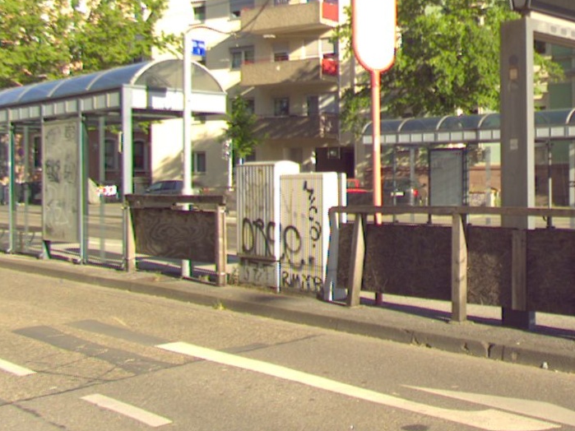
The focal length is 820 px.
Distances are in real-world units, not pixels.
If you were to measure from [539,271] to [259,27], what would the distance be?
37.5 metres

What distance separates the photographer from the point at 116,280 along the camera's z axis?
11.5m

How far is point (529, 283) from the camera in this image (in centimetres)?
671

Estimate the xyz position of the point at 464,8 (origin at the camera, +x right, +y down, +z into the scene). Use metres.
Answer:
(7.04, -8.08, 31.95)

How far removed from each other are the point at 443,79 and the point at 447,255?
2492 centimetres

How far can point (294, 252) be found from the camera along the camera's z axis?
9.22m

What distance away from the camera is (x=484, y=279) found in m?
7.10

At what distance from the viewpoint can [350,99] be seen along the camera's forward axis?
3453 cm

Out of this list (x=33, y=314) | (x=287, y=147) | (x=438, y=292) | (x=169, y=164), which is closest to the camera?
(x=438, y=292)

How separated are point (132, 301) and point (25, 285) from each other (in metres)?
2.84

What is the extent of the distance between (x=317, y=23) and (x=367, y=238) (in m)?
33.4

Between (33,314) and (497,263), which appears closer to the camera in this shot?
(497,263)

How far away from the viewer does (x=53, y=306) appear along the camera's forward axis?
10.2 m

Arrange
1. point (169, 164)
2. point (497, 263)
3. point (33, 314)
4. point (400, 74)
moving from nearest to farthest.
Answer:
point (497, 263)
point (33, 314)
point (400, 74)
point (169, 164)

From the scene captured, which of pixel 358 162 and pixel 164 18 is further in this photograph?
pixel 164 18

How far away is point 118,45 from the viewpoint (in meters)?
48.8

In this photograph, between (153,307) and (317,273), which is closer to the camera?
(317,273)

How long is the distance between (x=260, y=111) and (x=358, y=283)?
3706 centimetres

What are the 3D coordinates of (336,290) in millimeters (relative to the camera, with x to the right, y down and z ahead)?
(556, 780, 8955)

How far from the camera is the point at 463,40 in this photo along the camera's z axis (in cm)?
2972

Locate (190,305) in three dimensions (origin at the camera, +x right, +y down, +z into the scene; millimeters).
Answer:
(-1035, 974, 9785)

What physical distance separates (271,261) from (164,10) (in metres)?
41.3

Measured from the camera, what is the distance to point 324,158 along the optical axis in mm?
46636
